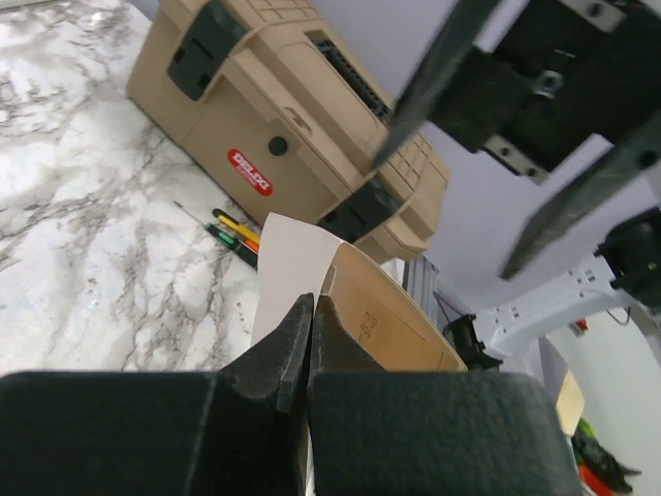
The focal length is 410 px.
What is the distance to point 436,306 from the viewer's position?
0.85 meters

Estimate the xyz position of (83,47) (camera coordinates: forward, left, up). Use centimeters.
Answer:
(54.8, 34.4, 28.2)

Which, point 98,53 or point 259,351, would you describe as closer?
point 259,351

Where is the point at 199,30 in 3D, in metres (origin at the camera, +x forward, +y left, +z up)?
(0.440, 0.147, 0.244)

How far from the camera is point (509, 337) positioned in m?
0.56

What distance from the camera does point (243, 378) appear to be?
0.07m

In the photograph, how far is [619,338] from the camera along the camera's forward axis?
2525 millimetres

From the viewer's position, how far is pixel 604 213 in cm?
73.9

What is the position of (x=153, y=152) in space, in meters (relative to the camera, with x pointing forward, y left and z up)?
(0.539, 0.242, 0.135)

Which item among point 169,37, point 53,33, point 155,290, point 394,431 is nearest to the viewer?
point 394,431

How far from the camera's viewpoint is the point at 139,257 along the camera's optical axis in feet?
1.47

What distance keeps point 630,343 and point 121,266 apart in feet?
9.66

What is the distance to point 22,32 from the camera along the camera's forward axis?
493 millimetres

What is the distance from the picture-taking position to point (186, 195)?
54.1 centimetres

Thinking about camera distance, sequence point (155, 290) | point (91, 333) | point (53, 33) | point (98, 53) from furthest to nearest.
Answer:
1. point (98, 53)
2. point (53, 33)
3. point (155, 290)
4. point (91, 333)

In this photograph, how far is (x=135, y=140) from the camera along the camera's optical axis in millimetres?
529

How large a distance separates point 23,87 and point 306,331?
53.3cm

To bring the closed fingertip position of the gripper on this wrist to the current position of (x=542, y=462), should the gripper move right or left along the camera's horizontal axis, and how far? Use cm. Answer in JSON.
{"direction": "right", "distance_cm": 2.2}

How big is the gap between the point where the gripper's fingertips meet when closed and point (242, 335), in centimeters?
36.5

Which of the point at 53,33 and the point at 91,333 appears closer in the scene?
the point at 91,333

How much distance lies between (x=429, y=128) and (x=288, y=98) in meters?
0.36

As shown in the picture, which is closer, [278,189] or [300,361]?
[300,361]

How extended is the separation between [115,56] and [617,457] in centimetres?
277.8

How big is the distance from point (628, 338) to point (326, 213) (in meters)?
2.76

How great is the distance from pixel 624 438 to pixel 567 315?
7.549 feet

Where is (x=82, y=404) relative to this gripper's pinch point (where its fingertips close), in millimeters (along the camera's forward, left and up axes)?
(-117, 14, 7)

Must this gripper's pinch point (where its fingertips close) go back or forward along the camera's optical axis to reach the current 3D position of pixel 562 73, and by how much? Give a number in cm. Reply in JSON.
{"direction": "forward", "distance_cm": 6.3}
